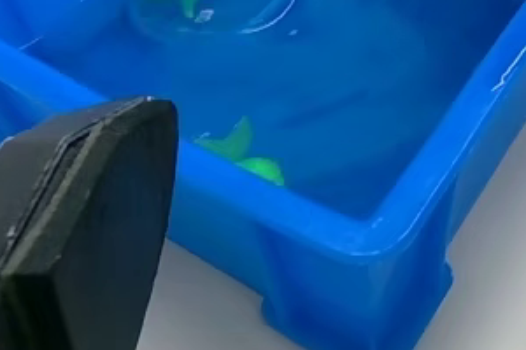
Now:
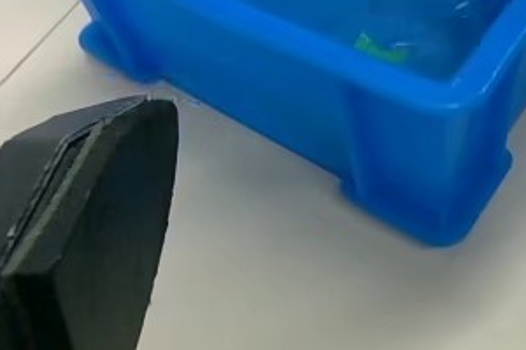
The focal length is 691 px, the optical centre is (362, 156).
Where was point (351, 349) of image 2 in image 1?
out of view
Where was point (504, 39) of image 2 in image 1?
[435, 162]
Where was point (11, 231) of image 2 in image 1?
on the gripper
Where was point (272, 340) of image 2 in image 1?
out of view
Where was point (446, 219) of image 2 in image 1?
out of view
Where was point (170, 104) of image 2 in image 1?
on the gripper
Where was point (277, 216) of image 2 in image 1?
[190, 342]
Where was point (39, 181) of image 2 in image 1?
on the gripper
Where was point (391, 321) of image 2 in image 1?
out of view
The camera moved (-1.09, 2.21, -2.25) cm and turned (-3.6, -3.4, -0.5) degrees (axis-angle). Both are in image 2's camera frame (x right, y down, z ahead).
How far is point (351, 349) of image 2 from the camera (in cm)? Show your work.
Match in image 1: out of view, so can't triangulate
Estimated depth ≈ 20.7 cm
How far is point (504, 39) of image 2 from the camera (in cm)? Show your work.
Match in image 1: (435, 162)
Lens distortion: small
With the camera's turn undone = (435, 162) rotated by (3.6, 3.4, 0.5) degrees = (477, 119)
Shift in y = 119 − 39 = 80 px
Pixels from centre = 119 − 156 = -37 px
Depth = (focal length × move down − pixels from centre × move ahead) / shift = (691 × 2.21 − (-37) × (-2.25)) / 80 = (1527.11 − 83.25) / 80 = 1443.86 / 80 = 18.0 cm
